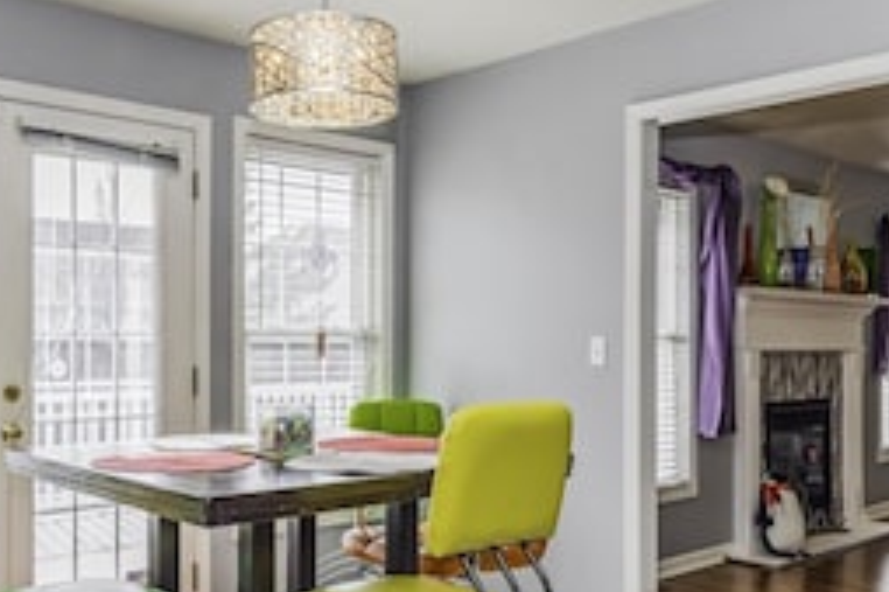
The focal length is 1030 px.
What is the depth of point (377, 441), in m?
2.969
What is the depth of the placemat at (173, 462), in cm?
248.8
